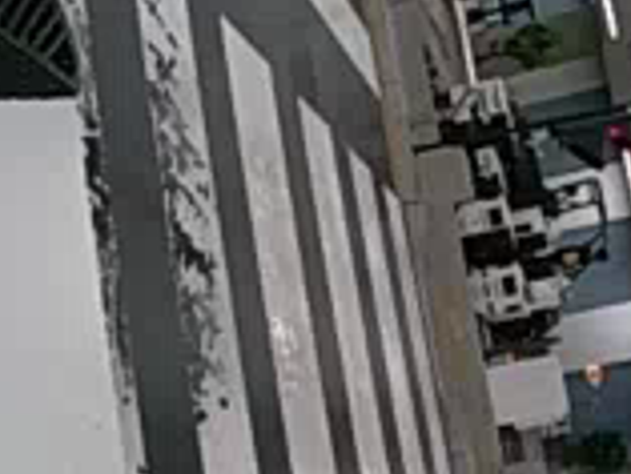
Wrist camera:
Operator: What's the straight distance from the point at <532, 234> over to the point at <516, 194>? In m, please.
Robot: about 0.55 m
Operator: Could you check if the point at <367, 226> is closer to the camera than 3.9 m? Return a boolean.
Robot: false
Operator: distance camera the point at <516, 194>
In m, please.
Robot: about 10.24 m
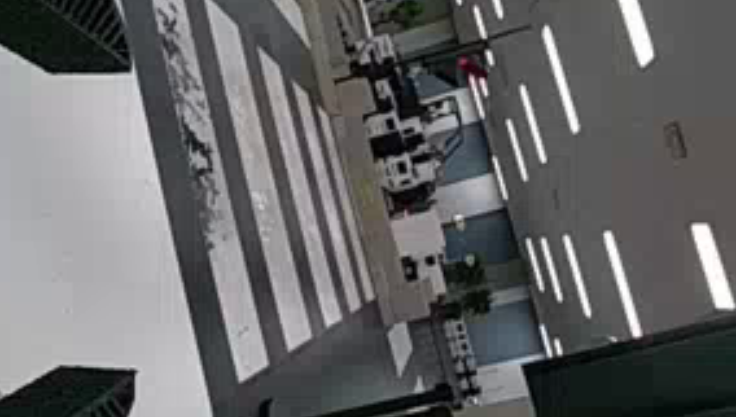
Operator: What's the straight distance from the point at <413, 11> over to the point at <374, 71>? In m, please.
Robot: about 6.97 m
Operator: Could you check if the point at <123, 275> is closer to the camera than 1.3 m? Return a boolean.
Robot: true
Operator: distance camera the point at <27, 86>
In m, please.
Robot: about 0.50 m
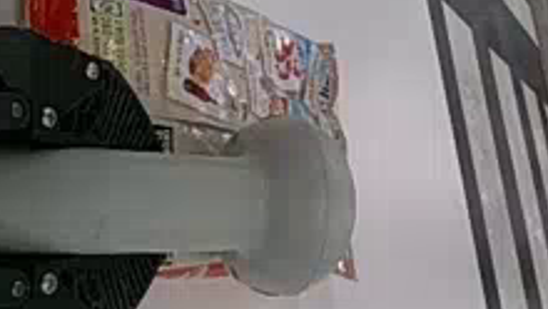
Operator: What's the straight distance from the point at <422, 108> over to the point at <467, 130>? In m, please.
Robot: about 2.77 m
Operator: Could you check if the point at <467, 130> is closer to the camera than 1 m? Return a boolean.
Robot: false
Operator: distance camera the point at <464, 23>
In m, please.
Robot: about 3.77 m
